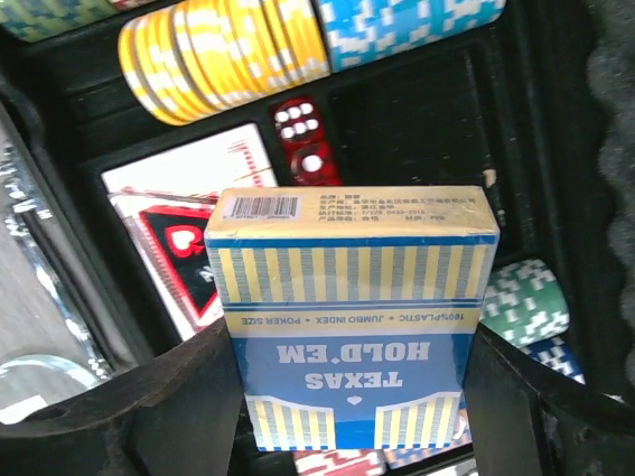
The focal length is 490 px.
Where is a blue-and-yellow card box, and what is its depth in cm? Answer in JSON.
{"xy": [351, 268], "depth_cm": 10.8}
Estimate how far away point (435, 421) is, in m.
0.148
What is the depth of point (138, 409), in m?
0.074
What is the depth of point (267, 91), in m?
0.183
